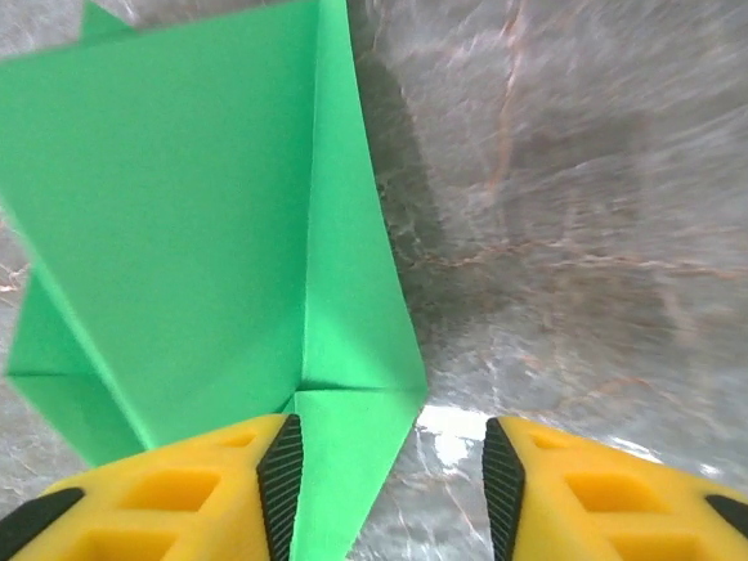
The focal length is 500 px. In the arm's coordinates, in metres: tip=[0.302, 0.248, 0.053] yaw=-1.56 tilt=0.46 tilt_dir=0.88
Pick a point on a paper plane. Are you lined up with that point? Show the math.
Paper plane: pixel (193, 202)
Where the gripper would land: (446, 362)
Gap right in the picture: about -0.048 m
Gap up in the picture: about 0.042 m
Picture right, in the arm's axes = (cos(yaw), sin(yaw)) = (cos(-1.56), sin(-1.56)) = (0.011, -1.000)
Picture up, in the arm's axes = (-sin(yaw), cos(yaw)) = (1.000, 0.011)
Move = gap right * picture right + gap up * picture up = -0.048 * (0.011, -1.000) + 0.042 * (1.000, 0.011) = (0.041, 0.048) m
Target = tip + move = (0.302, 0.248) + (0.041, 0.048) = (0.343, 0.296) m
Length of the move = sqrt(0.041^2 + 0.048^2) = 0.063 m
Lined up (within 0.02 m)? 0.063 >= 0.02, so no
